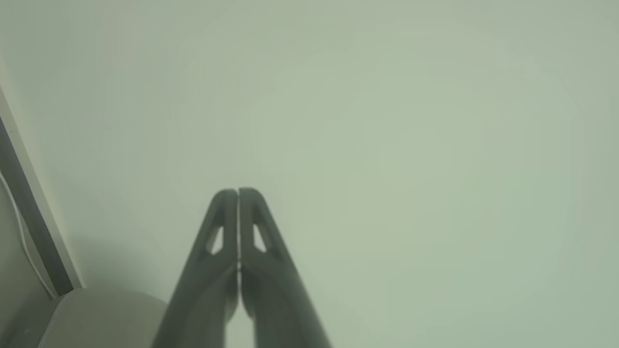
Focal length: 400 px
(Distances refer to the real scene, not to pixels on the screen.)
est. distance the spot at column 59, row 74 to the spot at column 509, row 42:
0.731 metres
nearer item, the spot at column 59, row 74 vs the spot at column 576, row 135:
the spot at column 59, row 74
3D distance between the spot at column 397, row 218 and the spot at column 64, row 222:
0.696 metres
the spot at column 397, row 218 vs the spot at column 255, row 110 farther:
the spot at column 397, row 218
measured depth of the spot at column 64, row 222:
0.784 metres
